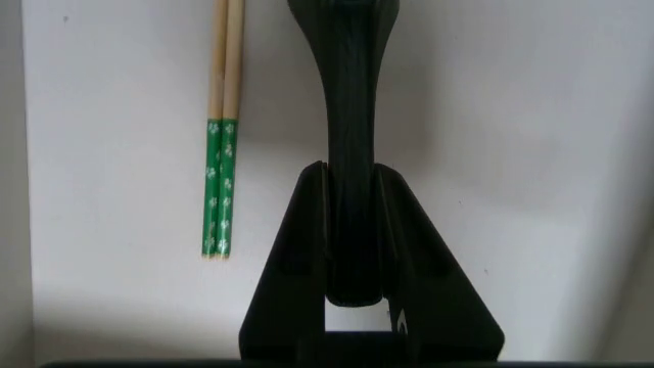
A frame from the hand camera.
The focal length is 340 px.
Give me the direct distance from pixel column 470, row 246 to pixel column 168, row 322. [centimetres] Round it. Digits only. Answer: 17
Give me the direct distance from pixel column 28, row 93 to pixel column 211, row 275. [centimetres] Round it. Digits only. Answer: 13
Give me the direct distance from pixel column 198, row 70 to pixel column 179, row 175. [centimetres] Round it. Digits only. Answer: 5
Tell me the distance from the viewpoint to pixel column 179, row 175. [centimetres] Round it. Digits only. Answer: 17
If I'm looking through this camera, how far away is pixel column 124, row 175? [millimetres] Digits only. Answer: 176
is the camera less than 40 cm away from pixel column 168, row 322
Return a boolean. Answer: True
